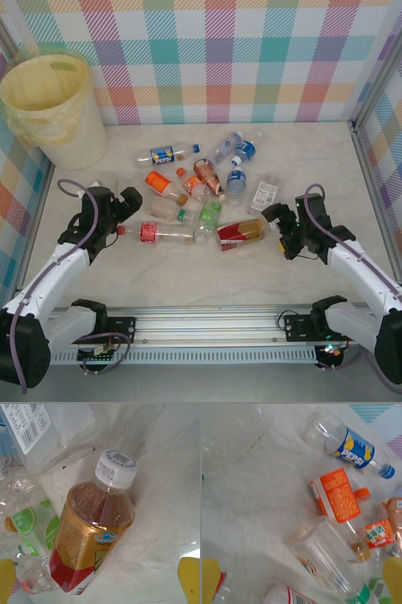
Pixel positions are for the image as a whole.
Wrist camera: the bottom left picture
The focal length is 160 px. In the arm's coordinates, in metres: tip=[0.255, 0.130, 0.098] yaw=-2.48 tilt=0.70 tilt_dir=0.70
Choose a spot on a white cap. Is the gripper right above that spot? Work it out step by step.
White cap: pixel (116, 466)
Spot straight below the gripper: (155, 507)
Gap right in the picture: about -0.016 m
Gap up in the picture: about 0.046 m
Picture right, in the arm's axes = (cos(yaw), sin(yaw)) = (cos(-2.48), sin(-2.48)) = (-0.789, -0.614)
Picture up, in the arm's axes = (-sin(yaw), cos(yaw)) = (0.614, -0.789)
Move = gap right * picture right + gap up * picture up = -0.016 * (-0.789, -0.614) + 0.046 * (0.614, -0.789) = (0.041, -0.026) m
Goal = tip + move = (0.255, 0.130) + (0.041, -0.026) = (0.296, 0.104) m
Distance to move = sqrt(0.041^2 + (-0.026)^2) = 0.049 m
Lined up (within 0.02 m)? 0.049 >= 0.02, so no
